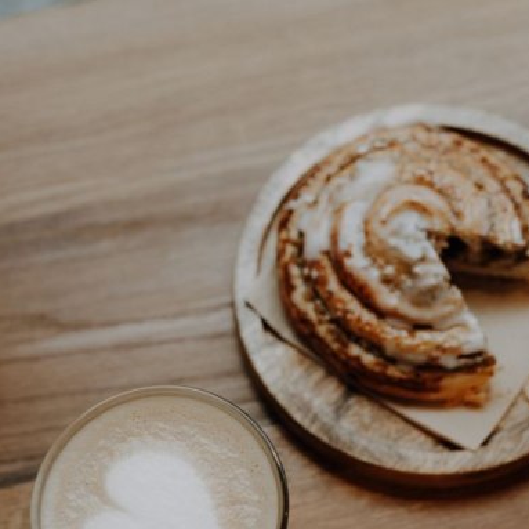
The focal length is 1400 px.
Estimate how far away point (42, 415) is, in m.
0.621
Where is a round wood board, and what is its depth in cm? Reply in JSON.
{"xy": [372, 420], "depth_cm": 60.8}
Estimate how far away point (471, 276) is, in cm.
65.4
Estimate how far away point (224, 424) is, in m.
0.543
